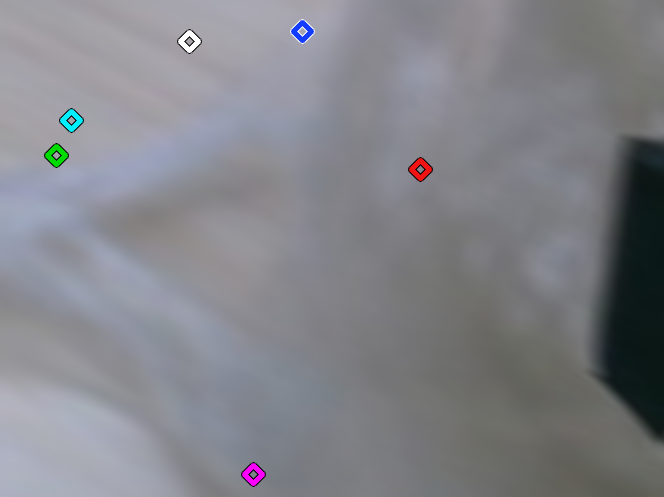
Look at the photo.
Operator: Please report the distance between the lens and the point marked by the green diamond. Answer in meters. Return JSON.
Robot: {"result_m": 0.272}
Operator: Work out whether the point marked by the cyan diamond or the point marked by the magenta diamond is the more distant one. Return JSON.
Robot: {"result": "point marked by the cyan diamond"}
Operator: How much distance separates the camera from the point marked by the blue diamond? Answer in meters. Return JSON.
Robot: {"result_m": 0.301}
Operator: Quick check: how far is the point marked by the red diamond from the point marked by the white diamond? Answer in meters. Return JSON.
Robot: {"result_m": 0.153}
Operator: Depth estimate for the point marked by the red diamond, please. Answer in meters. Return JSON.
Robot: {"result_m": 0.161}
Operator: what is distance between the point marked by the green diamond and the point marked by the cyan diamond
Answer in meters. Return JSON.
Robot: {"result_m": 0.012}
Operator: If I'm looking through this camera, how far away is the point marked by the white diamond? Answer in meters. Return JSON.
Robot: {"result_m": 0.297}
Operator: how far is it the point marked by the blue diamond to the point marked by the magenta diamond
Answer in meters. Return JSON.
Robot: {"result_m": 0.129}
